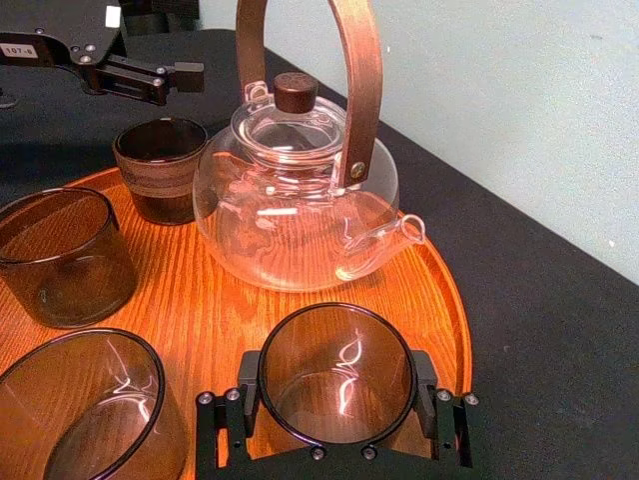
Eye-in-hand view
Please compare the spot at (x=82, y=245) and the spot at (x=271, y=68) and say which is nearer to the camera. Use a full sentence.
From the camera's viewpoint, the closer of the spot at (x=82, y=245) and the spot at (x=271, y=68) is the spot at (x=82, y=245).
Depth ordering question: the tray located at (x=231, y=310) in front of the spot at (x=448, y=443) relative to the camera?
No.
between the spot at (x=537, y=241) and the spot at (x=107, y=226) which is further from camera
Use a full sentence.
From the camera's viewpoint, the farther of the spot at (x=537, y=241) and the spot at (x=107, y=226) is the spot at (x=537, y=241).
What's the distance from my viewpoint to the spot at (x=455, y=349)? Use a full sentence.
The z-distance from the camera to the spot at (x=455, y=349) is 9.4 inches.
